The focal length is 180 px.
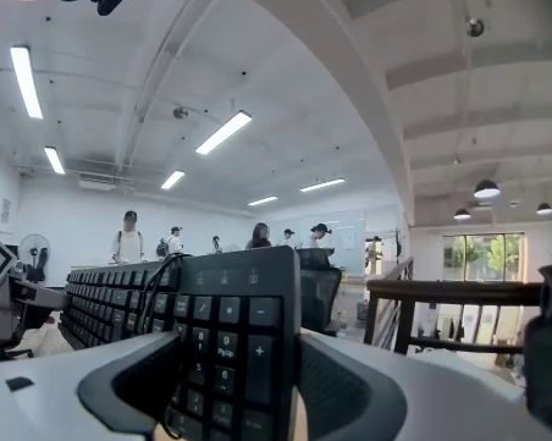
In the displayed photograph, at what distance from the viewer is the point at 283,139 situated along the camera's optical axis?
13.732 feet

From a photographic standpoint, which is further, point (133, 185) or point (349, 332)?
point (133, 185)

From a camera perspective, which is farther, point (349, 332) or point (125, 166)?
point (125, 166)

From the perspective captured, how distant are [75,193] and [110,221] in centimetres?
123.9

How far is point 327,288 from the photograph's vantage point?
1.488 m

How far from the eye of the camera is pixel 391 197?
4.968 meters

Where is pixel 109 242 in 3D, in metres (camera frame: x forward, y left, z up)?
(3.564, 4.330, -0.466)

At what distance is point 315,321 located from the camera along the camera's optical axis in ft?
4.673

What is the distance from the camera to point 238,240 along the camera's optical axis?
267.42 inches

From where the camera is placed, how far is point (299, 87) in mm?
2729

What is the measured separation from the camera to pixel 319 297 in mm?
1491

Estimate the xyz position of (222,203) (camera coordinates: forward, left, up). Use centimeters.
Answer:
(659.9, 194.2, 66.3)

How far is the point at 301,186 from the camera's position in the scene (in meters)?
6.281

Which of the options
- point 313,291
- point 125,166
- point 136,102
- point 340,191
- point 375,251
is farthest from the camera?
point 340,191

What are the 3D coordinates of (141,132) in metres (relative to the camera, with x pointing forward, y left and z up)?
(2.749, 2.435, 1.759)

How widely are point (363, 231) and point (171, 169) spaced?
5.770m

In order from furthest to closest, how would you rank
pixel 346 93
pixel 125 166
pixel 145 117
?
1. pixel 125 166
2. pixel 145 117
3. pixel 346 93

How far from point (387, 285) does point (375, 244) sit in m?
5.060

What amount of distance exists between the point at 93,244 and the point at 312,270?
5141 millimetres

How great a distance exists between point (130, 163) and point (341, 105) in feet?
15.519

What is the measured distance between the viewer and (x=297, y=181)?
627.0cm

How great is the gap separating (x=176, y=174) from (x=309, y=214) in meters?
4.265

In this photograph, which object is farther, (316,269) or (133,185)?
(133,185)
